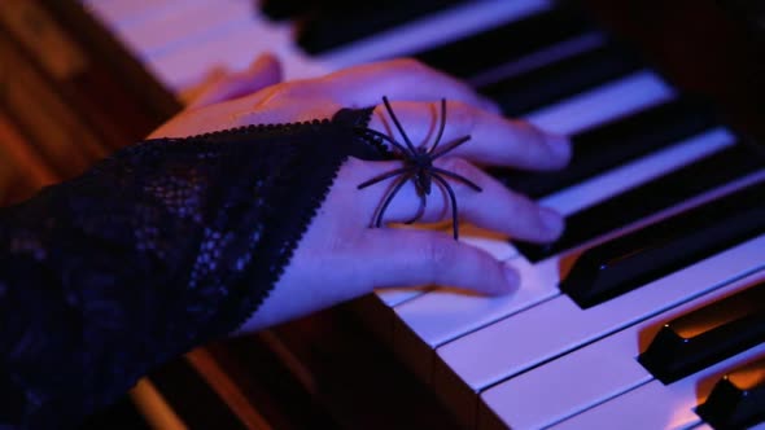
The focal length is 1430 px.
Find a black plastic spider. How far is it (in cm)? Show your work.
Pixel: (419, 169)
Endpoints: (387, 97), (454, 238)
Apparent span = sqrt((454 - 387)**2 + (238 - 97)**2) = 156 px
Actual span ~ 5.5 cm
Distance = focal length * actual span / apparent span = 1430 * 5.5 / 156 = 50.4 cm
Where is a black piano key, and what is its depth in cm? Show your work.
Pixel: (615, 145)
Endpoints: (508, 187), (708, 109)
Apparent span = sqrt((708 - 508)**2 + (187 - 109)**2) = 215 px
Actual span ~ 8.3 cm
Distance = focal length * actual span / apparent span = 1430 * 8.3 / 215 = 55.2 cm
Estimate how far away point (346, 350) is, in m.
0.534
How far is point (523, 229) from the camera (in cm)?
51.1
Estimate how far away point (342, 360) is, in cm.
52.9
